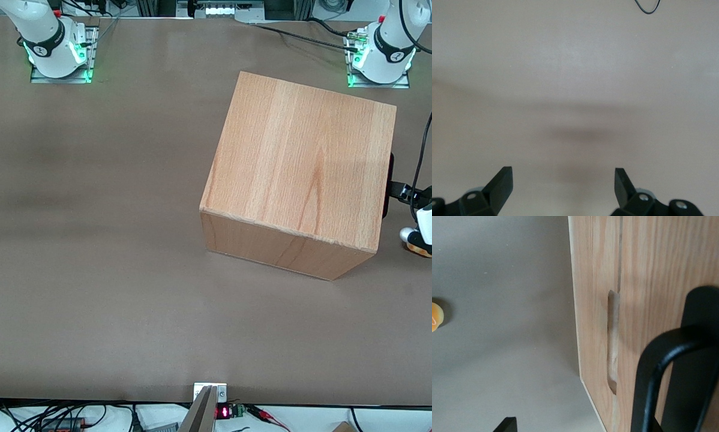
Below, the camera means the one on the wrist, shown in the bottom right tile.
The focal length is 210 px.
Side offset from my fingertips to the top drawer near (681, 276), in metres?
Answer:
Right: 0.060 m
